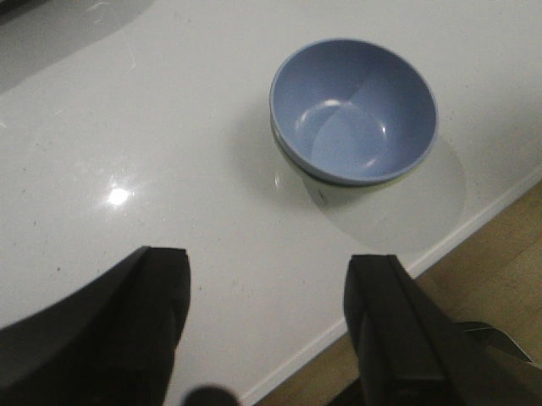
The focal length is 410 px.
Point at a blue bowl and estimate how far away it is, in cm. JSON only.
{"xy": [354, 110], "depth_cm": 38.7}
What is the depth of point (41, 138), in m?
0.41
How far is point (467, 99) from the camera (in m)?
0.40
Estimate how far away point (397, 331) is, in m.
0.08
